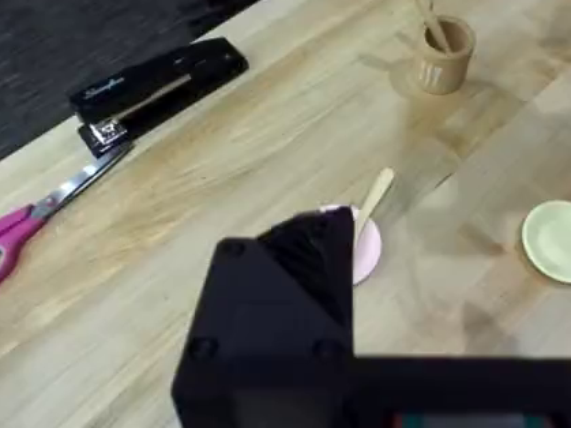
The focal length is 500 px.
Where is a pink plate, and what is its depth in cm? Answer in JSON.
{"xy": [368, 250], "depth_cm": 44.9}
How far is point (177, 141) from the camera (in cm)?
50.8
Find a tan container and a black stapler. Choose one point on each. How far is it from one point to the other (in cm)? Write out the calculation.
Tan container: at (438, 68), depth ≈ 50.8 cm
Black stapler: at (127, 102), depth ≈ 47.7 cm
Offset across the image ≈ 30.6 cm
Depth offset = 50.8 − 47.7 = 3.1 cm
Straight-line distance = √(offset across the image² + depth offset²) = √(30.6² + 3.1²) = 30.8 cm
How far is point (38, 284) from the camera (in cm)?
44.0
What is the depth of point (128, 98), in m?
0.475
